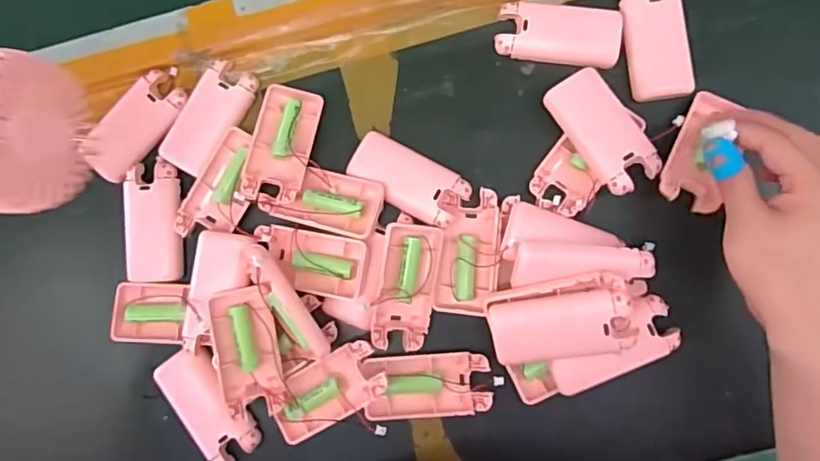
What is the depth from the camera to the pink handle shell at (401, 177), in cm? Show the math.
Edge pixels: (360, 141), (468, 199)
Actual size across the line of sight ≈ 9.7 cm
Size in the image = √((468 - 360)² + (199 - 141)²) = 123 px
Focal length ≈ 560 px
Depth = focal length × actual size / size in the image = 560 × 9.7 / 123 = 44.2 cm
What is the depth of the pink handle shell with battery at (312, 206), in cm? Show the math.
Edge pixels: (257, 199), (375, 229)
Actual size across the line of sight ≈ 9.4 cm
Size in the image = √((375 - 257)² + (229 - 199)²) = 122 px
Depth = focal length × actual size / size in the image = 560 × 9.4 / 122 = 43.1 cm
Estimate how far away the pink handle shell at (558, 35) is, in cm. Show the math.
Edge pixels: (496, 35), (621, 47)
Actual size across the line of sight ≈ 10.0 cm
Size in the image = √((621 - 496)² + (47 - 35)²) = 126 px
Depth = focal length × actual size / size in the image = 560 × 10.0 / 126 = 44.4 cm
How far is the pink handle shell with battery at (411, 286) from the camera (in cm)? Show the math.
Edge pixels: (406, 223), (388, 348)
Actual size across the line of sight ≈ 9.5 cm
Size in the image = √((406 - 388)² + (348 - 223)²) = 126 px
Depth = focal length × actual size / size in the image = 560 × 9.5 / 126 = 42.2 cm
